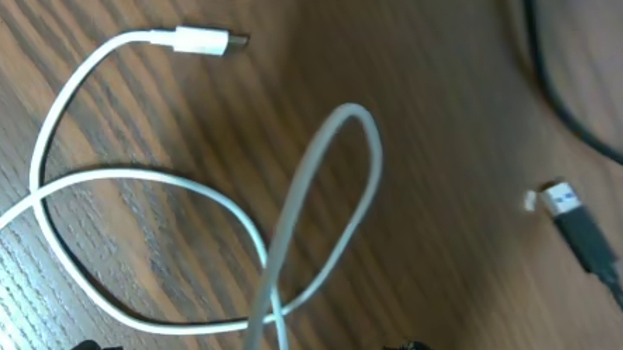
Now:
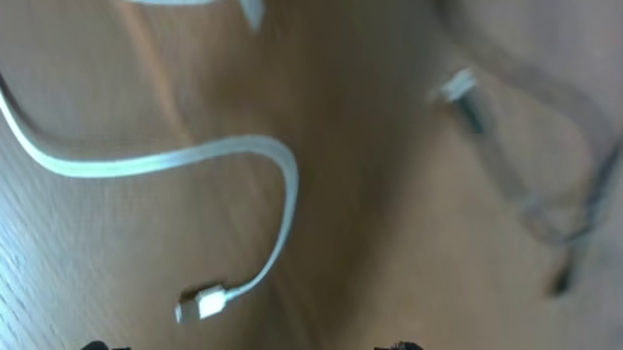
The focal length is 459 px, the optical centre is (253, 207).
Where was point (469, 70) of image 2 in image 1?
[570, 184]
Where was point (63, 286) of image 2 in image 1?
out of view
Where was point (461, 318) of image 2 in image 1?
out of view
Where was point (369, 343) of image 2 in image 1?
out of view
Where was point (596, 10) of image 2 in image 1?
out of view
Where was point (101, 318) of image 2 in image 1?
out of view
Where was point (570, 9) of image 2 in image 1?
out of view
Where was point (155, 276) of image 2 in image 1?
out of view
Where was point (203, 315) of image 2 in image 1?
out of view
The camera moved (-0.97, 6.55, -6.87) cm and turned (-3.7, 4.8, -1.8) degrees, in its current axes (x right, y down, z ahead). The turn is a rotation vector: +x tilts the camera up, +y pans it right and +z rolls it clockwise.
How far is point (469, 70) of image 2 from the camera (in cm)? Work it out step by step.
Same point in image 1: (570, 184)
Lens distortion: small
Without the rotation = (570, 184) rotated by (3.7, -4.8, 1.8) degrees = (518, 165)
Shift in y = 165 - 70 = 95 px
Pixels from centre = 165 - 207 = -42 px
Depth = (focal length * move down - pixels from centre * move ahead) / shift = (459 * 6.55 - (-42) * (-6.87)) / 95 = (3006.45 - 288.54) / 95 = 2717.91 / 95 = 28.6 cm
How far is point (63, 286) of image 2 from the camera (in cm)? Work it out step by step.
Same point in image 1: out of view, so can't triangulate
Depth by eye ~ 23.0 cm
